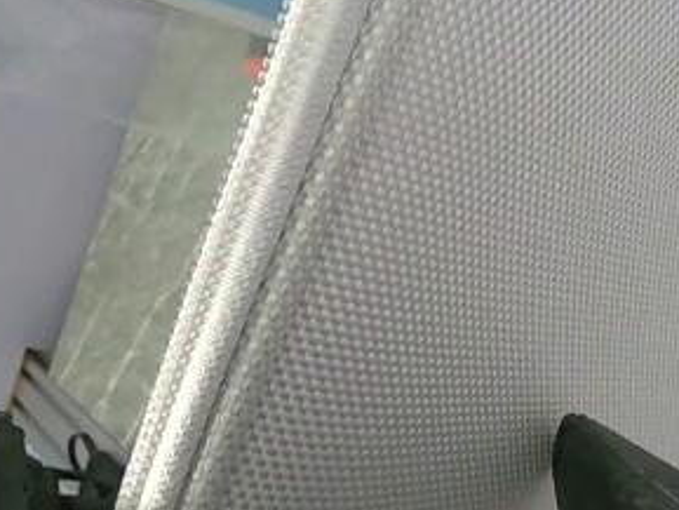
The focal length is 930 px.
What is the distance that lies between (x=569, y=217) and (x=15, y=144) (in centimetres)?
77.3

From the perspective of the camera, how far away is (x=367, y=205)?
0.352ft

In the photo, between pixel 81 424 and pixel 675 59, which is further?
pixel 81 424

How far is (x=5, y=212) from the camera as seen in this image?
2.754ft

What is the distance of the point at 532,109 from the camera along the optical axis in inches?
4.91

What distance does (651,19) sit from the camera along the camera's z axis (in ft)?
0.465

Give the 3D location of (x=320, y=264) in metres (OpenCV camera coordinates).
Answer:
(-0.002, 0.001, 0.104)

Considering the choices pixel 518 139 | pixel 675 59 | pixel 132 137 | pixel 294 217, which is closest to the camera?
pixel 294 217

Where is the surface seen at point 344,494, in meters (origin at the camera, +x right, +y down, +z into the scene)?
(0.001, 0.030, 0.114)

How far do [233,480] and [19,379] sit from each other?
0.848m

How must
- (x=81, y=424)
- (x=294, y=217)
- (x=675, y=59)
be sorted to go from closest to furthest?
(x=294, y=217), (x=675, y=59), (x=81, y=424)

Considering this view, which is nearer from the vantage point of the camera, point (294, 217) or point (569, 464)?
point (294, 217)

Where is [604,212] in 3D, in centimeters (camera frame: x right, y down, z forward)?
(4.0, -0.6, 14.0)

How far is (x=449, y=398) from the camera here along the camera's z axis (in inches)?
4.83

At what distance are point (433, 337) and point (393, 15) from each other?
0.040 m

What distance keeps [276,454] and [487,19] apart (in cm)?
5.9

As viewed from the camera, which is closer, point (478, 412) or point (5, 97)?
point (478, 412)

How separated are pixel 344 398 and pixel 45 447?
77.3 centimetres

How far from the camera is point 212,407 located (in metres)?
0.101

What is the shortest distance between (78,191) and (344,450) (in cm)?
80.6

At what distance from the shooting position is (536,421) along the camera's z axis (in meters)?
0.137

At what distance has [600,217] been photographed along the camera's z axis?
13.9cm

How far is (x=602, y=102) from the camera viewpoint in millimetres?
135
